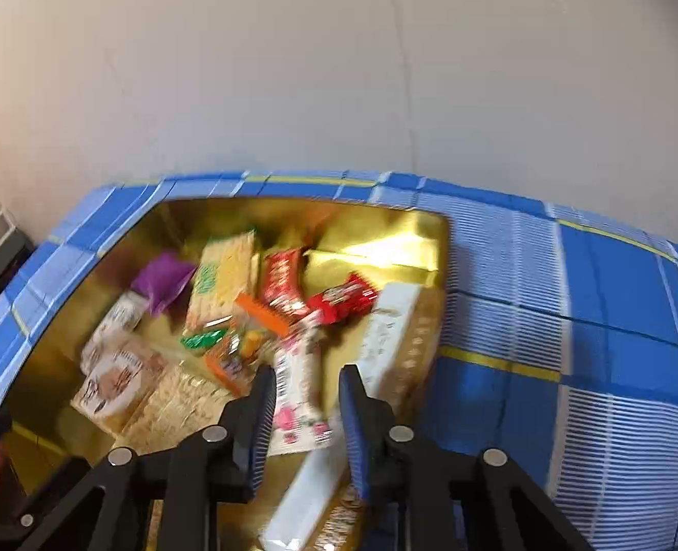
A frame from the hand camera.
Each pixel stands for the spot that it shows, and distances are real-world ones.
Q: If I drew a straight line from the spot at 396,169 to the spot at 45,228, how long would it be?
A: 160.7 cm
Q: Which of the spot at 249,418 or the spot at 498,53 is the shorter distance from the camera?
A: the spot at 249,418
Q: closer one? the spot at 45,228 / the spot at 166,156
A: the spot at 166,156
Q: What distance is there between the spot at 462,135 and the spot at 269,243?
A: 22.4 cm
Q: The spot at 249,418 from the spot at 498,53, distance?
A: 32.5 cm
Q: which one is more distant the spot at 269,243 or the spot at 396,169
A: the spot at 396,169
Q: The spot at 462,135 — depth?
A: 28.6 cm
